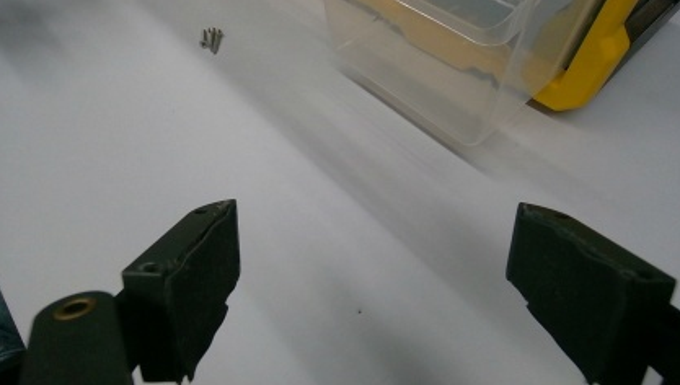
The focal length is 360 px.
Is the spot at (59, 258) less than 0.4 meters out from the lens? yes
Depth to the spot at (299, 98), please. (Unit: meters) Maybe 0.244 meters.
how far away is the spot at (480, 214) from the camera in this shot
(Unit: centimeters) The depth is 18.6 centimeters.
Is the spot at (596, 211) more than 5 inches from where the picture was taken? yes
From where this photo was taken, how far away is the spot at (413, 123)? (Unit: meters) I'd say 0.223 meters.
